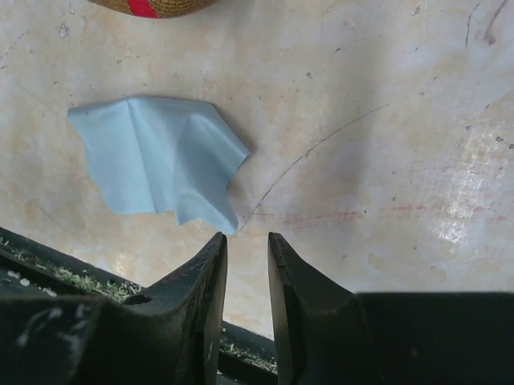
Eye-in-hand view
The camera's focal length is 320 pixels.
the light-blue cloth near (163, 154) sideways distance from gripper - left by 4.9 centimetres
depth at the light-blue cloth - 17.8 centimetres
